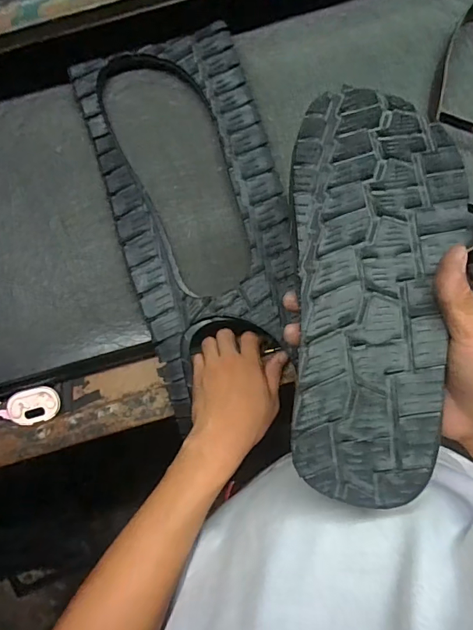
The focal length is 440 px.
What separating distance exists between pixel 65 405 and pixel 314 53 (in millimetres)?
514

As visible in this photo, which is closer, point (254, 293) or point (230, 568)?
point (230, 568)

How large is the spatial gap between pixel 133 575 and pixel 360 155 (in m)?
0.368

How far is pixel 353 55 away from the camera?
515 mm

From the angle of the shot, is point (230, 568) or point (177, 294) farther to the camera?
point (177, 294)

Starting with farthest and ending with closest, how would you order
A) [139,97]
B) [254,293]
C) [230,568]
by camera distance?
[139,97] → [254,293] → [230,568]

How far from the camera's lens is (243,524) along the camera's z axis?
1.220 feet

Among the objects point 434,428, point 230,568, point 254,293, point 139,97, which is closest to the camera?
point 434,428

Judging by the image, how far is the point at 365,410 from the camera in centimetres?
27.9

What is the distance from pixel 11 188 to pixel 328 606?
509mm

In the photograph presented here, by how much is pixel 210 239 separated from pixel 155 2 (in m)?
0.246

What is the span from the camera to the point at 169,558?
36.8 centimetres

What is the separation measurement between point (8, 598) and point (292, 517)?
1503 millimetres

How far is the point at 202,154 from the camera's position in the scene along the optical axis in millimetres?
509

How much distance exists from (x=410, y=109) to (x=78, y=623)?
0.459 metres

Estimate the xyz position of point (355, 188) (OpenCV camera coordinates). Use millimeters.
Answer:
(81, -86, 301)

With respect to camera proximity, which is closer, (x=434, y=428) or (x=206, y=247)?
(x=434, y=428)

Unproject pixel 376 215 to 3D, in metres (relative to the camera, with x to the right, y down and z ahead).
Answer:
(0.094, -0.066, 0.294)

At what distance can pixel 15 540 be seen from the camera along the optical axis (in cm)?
142.1

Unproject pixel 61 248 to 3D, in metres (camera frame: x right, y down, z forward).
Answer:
(-0.199, -0.075, 0.502)

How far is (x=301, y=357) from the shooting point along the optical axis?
0.294 meters

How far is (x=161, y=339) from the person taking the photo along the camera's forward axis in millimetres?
470

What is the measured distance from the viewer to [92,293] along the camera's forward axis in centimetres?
49.6
